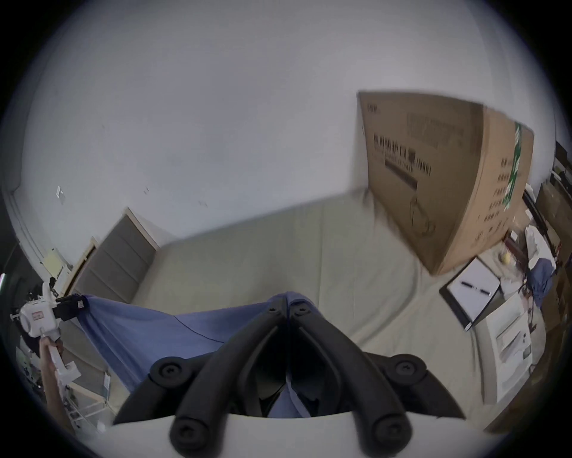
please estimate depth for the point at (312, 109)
62.1 centimeters.
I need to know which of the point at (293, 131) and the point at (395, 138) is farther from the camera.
The point at (293, 131).
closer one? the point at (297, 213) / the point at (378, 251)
The point at (378, 251).
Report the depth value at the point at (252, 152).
73.8 centimeters.
